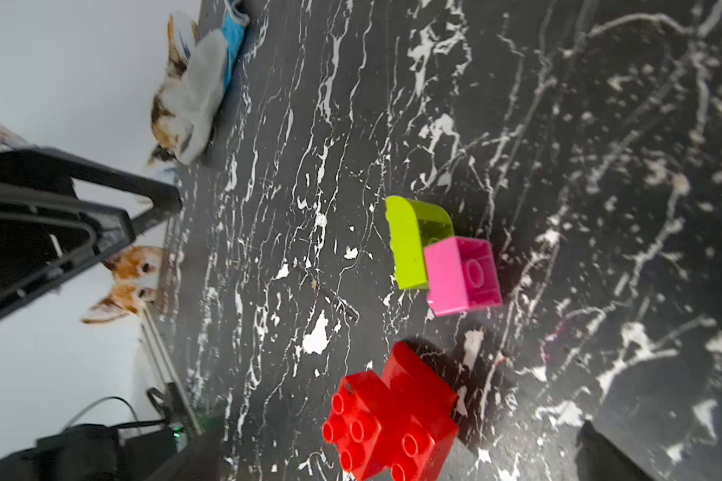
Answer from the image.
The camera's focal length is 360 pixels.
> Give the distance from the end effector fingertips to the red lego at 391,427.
Approx. 0.068 m
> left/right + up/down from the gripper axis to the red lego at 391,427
Left 0.005 m; down 0.049 m
